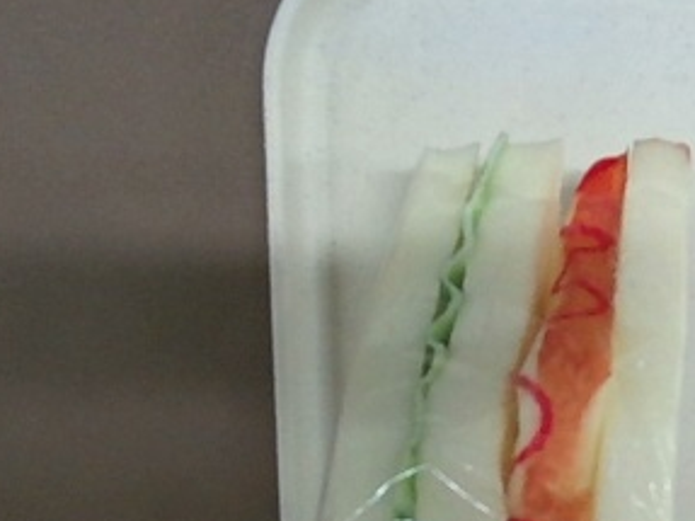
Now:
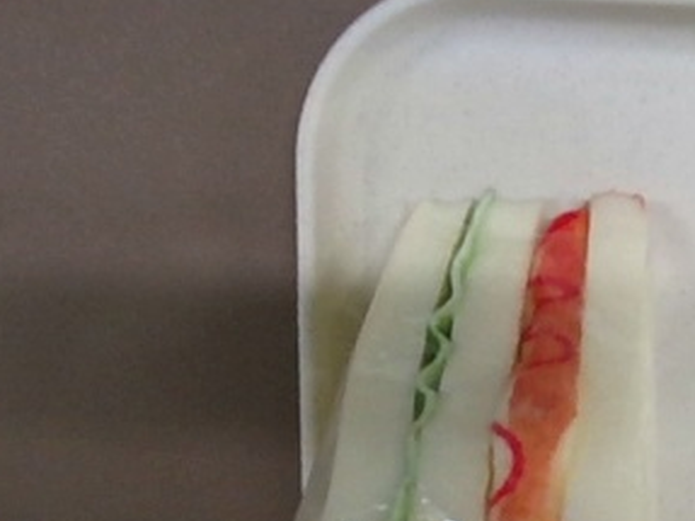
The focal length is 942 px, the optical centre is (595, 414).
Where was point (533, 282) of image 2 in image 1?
moved
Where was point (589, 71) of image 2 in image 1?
[538, 4]
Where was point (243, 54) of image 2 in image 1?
out of view
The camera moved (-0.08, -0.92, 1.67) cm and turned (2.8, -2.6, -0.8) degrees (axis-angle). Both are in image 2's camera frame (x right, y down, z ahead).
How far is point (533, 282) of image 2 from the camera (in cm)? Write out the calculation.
Match in image 1: it moved, so can't triangulate
Estimated depth: about 16.7 cm
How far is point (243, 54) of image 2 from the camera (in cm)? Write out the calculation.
Match in image 1: out of view, so can't triangulate
Estimated depth: about 18.8 cm
